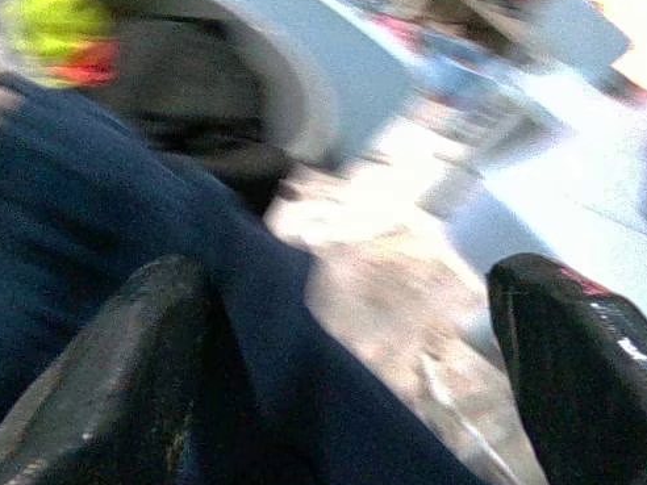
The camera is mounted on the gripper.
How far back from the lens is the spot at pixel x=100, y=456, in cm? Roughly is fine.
6 cm.
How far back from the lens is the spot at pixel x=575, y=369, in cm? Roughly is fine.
7 cm.
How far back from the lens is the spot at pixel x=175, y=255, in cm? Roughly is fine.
9 cm.
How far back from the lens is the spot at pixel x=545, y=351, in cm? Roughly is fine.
8 cm.
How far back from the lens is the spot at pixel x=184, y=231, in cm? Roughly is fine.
9 cm.
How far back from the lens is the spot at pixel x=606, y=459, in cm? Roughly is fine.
7 cm.
